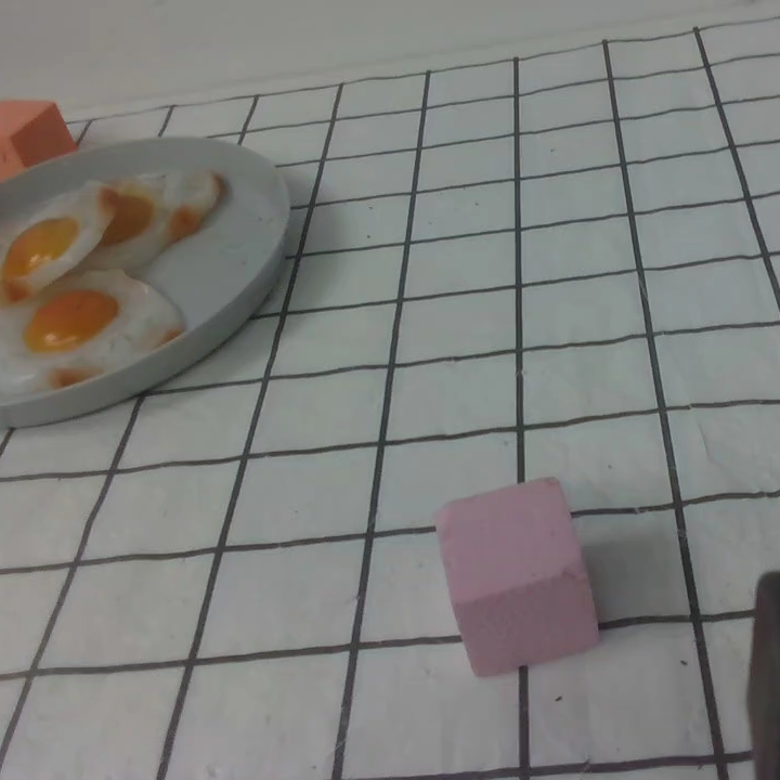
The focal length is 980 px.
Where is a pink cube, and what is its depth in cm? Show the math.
Pixel: (518, 573)
Edge pixels: (494, 491), (539, 662)
Size in the image = sqrt((539 - 494)**2 + (662 - 491)**2) = 177 px
Physical size ~ 4.7 cm
Depth = focal length * physical size / size in the image = 980 * 4.7 / 177 = 26.0 cm
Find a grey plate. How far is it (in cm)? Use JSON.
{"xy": [251, 283], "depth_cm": 37.9}
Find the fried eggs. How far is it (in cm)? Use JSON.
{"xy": [67, 319], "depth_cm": 40.0}
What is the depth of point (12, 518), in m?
0.336
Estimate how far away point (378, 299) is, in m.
0.394
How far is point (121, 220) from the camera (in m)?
0.446
